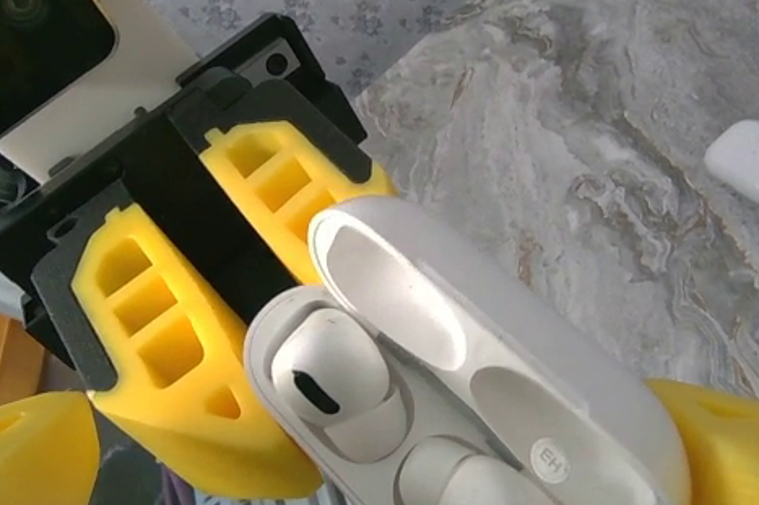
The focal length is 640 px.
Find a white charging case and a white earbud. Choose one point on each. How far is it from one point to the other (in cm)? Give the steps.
White charging case: at (465, 333), depth ≈ 7.8 cm
White earbud: at (332, 377), depth ≈ 8.6 cm
Difference in the image plane ≈ 1.8 cm
Depth difference = 8.6 - 7.8 = 0.8 cm
Distance = √(difference in the image plane² + depth difference²) = √(1.8² + 0.8²) = 2.0 cm
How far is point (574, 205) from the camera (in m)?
0.476
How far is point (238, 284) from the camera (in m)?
0.162
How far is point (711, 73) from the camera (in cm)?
46.5
